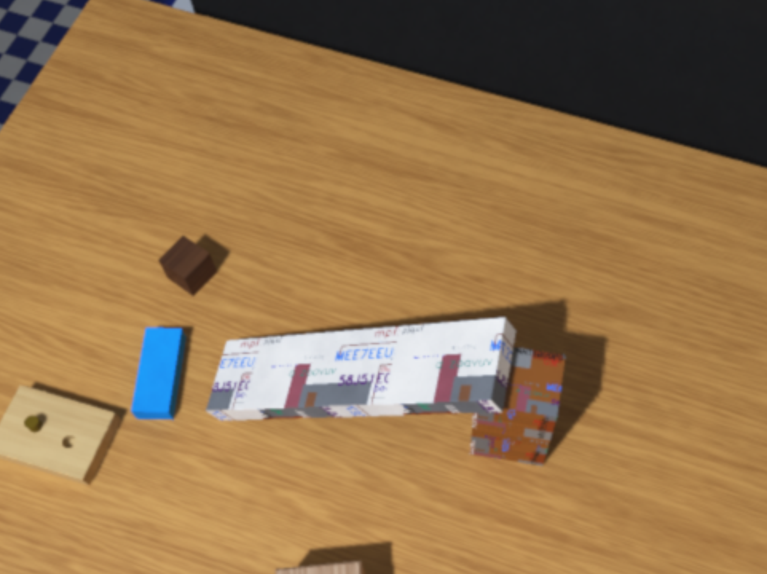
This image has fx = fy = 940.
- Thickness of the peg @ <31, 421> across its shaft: 0.9 cm
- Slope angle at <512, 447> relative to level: 90°
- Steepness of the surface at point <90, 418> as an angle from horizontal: 0°
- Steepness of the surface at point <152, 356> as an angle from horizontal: 0°
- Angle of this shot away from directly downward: 30°
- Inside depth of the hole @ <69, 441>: 0.7 cm
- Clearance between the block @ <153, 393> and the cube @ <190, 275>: 3.3 cm
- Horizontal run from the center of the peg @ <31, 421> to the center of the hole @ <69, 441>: 2.6 cm
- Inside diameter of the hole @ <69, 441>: 0.9 cm
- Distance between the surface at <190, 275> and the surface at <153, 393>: 8.8 cm
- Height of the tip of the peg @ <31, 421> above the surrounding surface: 0.8 cm
